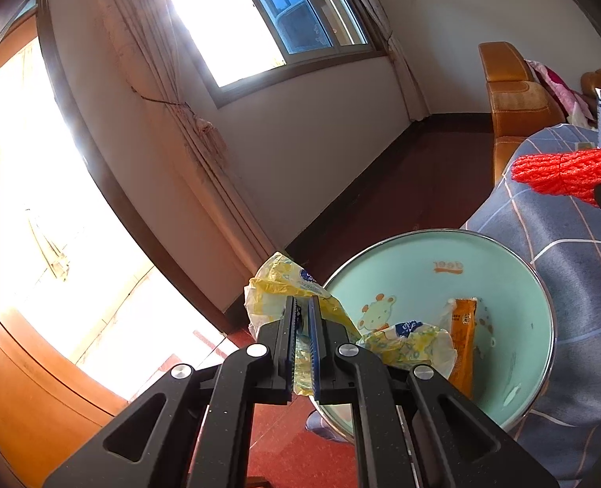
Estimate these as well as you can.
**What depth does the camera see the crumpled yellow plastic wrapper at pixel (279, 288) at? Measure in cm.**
13.1 cm

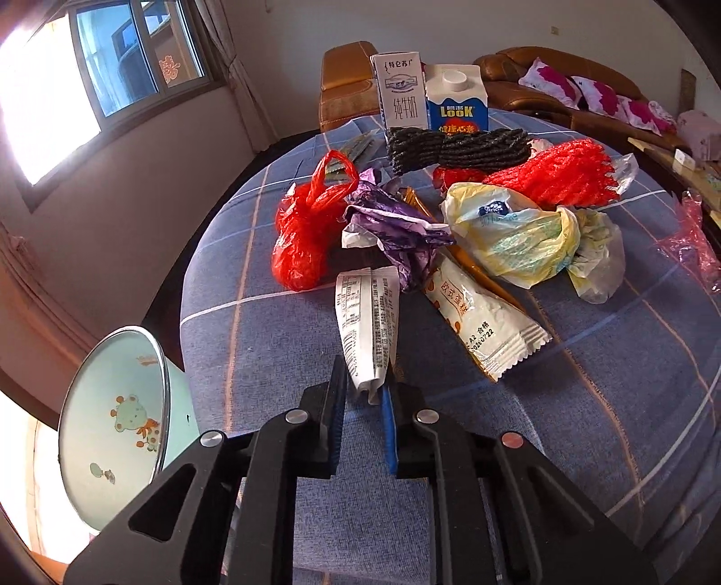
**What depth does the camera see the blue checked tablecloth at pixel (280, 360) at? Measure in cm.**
14.2 cm

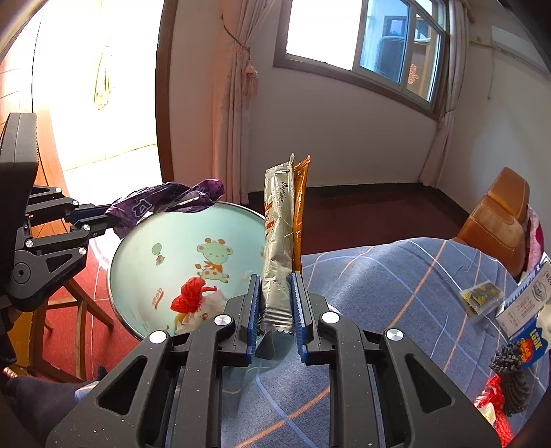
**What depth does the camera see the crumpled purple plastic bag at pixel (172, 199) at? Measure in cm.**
21.2 cm

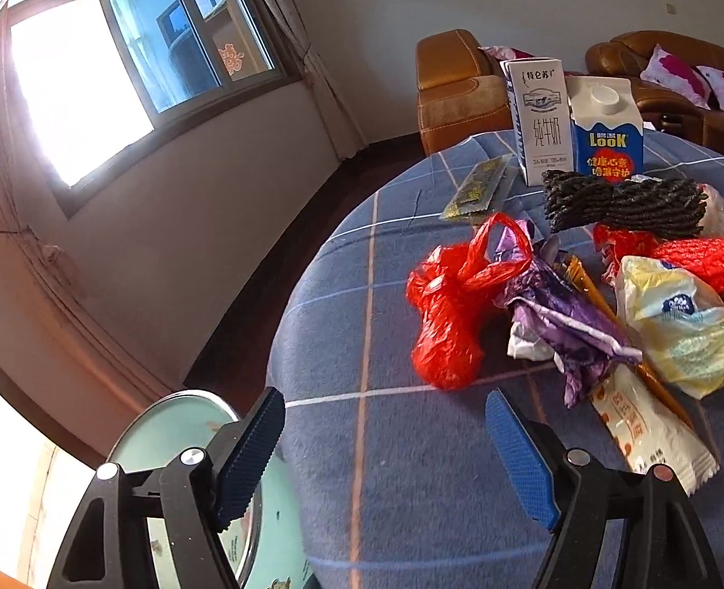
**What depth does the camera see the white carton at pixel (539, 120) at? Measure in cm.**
24.0 cm

